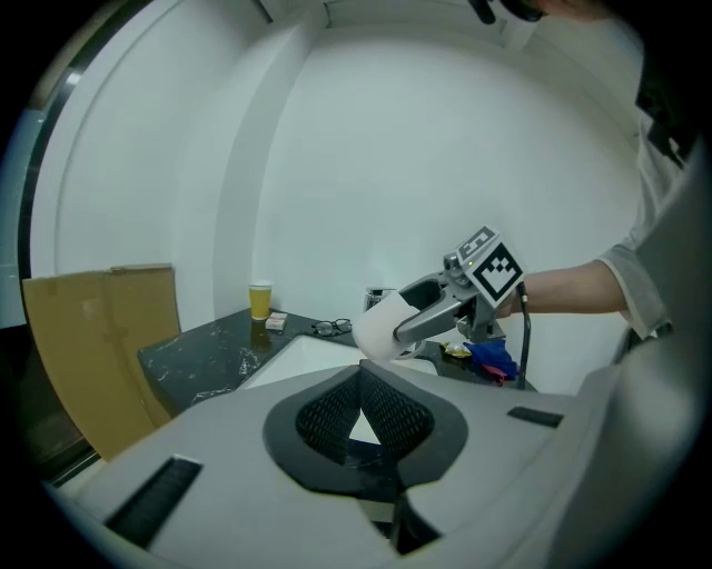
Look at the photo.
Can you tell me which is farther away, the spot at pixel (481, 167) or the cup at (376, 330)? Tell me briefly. The spot at pixel (481, 167) is more distant.
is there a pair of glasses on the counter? Yes, a pair of dark-framed glasses is lying on the counter.
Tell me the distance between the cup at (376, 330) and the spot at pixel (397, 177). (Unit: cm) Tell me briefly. About 57.0 centimetres.
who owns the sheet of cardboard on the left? Can't tell who owns the cardboard from a photo.
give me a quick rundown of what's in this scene A person's arm comes in from the right with a grey gripper carrying black-and-white square markers, and it's holding a white mug over a white tray or basin on a dark marbled counter. A yellow cup, a small box, a pair of glasses and some blue material are also on the counter, with brown cardboard leaning at the left. Another gripper's grey body and black fingers fill the foreground, and the walls behind are white.
